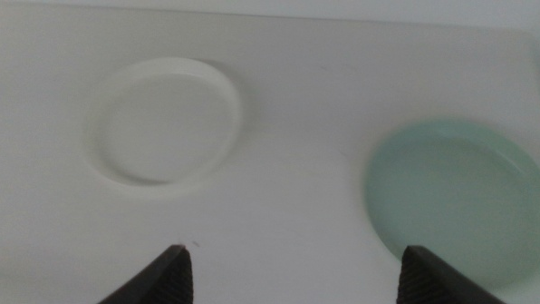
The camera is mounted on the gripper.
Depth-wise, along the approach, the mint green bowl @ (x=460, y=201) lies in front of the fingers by 279 mm.
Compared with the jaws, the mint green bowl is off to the right.
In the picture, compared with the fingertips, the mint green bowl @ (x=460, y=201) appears higher.
